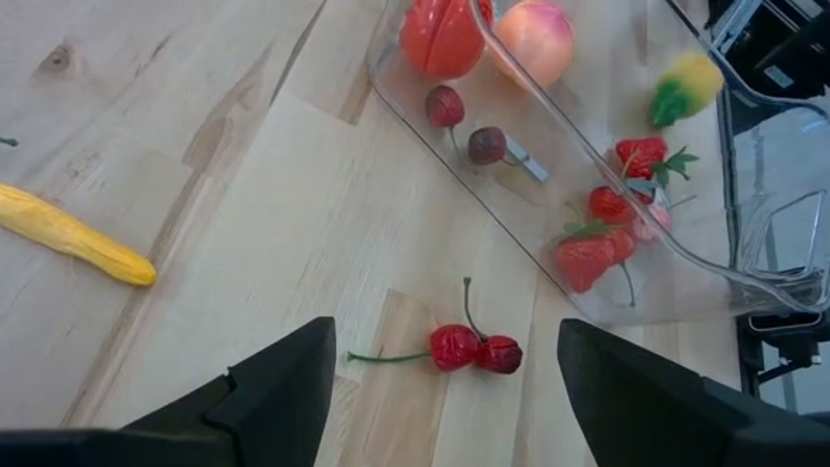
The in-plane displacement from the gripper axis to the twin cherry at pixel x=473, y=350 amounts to 2.1 cm to the right and 6.1 cm down.
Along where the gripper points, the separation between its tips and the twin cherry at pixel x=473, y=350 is 9.4 cm.
